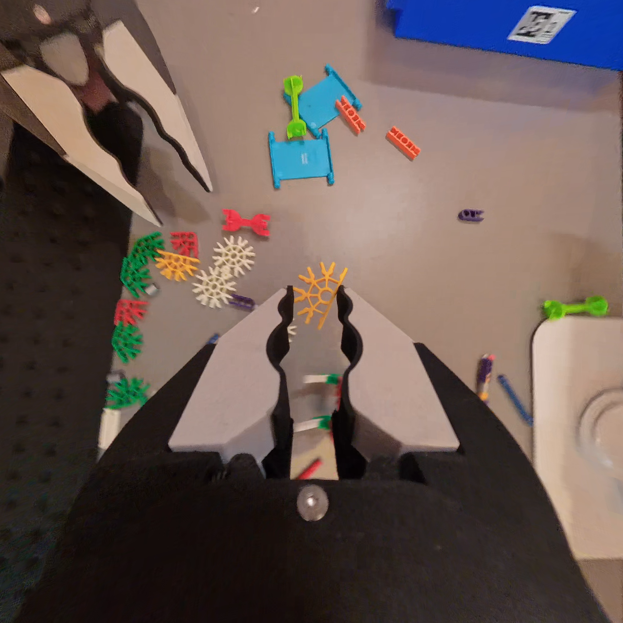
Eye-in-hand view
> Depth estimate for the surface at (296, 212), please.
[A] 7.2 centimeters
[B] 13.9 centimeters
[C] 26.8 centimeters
C
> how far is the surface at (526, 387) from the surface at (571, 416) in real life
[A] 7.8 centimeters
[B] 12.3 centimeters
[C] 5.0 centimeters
C
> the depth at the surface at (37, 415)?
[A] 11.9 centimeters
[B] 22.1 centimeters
B
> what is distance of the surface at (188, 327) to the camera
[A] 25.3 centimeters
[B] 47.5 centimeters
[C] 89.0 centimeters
A
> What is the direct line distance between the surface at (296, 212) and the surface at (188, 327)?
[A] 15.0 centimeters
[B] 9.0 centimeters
A
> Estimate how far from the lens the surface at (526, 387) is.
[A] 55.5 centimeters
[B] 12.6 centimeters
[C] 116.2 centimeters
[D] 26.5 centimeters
D
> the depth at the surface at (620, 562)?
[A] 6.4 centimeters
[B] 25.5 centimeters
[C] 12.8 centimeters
B
